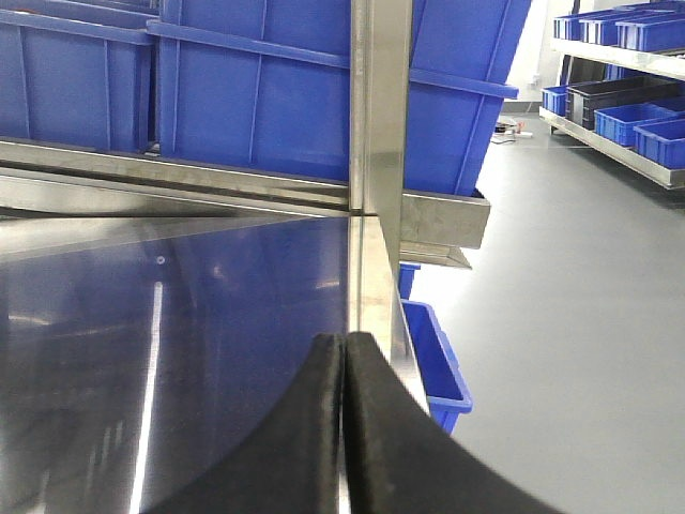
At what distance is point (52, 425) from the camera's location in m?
0.313

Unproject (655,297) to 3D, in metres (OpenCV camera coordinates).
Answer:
(1.175, 0.208, 2.011)

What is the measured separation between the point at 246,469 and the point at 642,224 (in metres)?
2.999

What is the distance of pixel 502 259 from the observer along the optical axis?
230.2 centimetres

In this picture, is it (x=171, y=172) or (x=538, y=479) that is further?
(x=538, y=479)

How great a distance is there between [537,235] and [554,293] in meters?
0.570

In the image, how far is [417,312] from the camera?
3.994ft

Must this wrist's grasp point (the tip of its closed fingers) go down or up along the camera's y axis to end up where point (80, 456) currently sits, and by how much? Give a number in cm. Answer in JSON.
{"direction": "down", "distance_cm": 8.7}

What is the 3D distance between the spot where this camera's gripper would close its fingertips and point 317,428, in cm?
4.2

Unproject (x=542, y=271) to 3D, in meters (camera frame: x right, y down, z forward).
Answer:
(0.823, 0.123, 2.201)

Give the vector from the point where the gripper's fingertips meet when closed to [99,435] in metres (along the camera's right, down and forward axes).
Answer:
(-0.140, 0.081, 0.186)

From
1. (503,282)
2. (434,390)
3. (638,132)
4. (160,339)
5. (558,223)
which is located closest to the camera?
(160,339)

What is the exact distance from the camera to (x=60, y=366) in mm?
363

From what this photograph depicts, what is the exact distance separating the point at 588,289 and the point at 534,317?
1.107ft

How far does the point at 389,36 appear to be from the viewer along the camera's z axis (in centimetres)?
57.9

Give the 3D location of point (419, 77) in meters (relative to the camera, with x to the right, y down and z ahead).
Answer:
(0.098, -0.210, 0.681)

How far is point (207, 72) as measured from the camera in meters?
0.678

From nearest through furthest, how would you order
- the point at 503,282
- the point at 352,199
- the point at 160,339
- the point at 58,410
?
1. the point at 58,410
2. the point at 160,339
3. the point at 352,199
4. the point at 503,282

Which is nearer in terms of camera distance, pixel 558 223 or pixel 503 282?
pixel 503 282

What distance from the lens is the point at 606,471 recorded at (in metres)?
1.270

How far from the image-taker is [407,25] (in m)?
0.575

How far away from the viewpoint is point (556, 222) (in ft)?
8.797

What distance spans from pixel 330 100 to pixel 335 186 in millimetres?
114

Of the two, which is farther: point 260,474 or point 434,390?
point 434,390

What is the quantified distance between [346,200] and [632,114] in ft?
11.702

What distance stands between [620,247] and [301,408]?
2.638 m

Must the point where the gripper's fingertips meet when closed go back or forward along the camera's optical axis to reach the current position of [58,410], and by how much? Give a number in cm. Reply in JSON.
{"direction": "forward", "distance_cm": 20.3}
